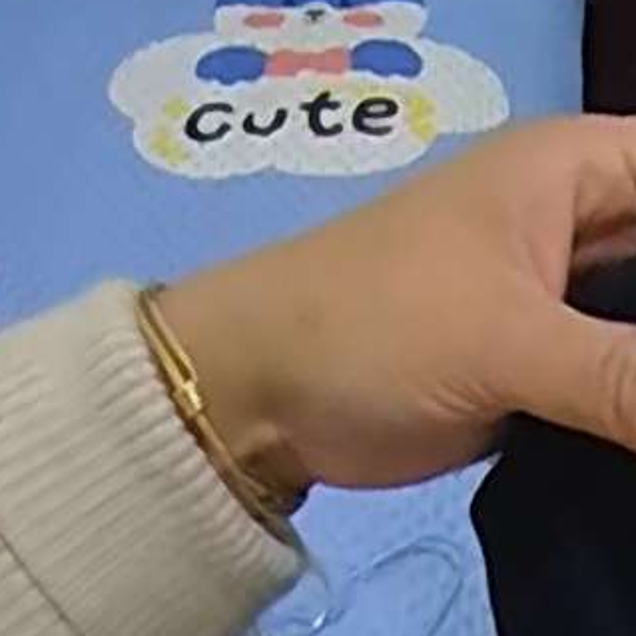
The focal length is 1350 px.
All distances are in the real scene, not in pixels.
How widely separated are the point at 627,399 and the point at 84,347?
11.3 centimetres

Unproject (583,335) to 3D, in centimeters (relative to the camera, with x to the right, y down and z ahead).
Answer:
(4.8, 0.3, 24.5)

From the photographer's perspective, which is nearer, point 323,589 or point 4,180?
point 323,589

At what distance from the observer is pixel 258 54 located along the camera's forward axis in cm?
85.6

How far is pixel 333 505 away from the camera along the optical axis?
0.667 m

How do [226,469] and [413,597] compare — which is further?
[413,597]

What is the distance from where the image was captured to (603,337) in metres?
0.244

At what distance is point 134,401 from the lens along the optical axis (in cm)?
28.1

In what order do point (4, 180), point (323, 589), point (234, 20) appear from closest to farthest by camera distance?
point (323, 589)
point (234, 20)
point (4, 180)

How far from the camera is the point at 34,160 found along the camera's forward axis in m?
1.056

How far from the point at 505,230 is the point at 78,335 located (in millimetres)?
93

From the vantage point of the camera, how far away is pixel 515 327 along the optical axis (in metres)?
0.250

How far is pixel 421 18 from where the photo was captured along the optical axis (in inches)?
34.99

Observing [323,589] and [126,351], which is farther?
[323,589]

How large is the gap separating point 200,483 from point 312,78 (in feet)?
1.960

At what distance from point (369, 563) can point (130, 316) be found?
0.401 metres

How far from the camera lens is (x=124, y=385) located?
28.0 cm

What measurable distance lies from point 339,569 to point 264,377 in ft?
1.317

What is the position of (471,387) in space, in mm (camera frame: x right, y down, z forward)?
(28, 13, 251)

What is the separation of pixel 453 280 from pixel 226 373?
0.172 ft

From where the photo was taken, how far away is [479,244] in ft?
0.855

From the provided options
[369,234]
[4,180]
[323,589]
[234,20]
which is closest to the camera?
[369,234]

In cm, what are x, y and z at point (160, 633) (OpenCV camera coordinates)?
(-3.4, 6.7, 29.4)
